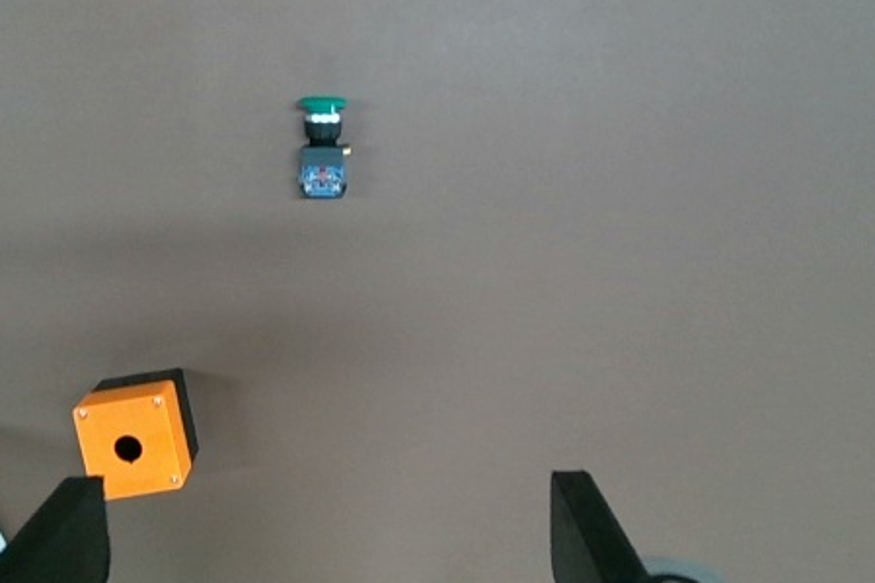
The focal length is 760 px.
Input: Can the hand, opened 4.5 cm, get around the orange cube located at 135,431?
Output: No
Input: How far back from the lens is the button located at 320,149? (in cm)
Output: 58.6
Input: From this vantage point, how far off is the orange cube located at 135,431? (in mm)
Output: 584
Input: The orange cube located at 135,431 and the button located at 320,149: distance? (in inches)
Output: 10.3
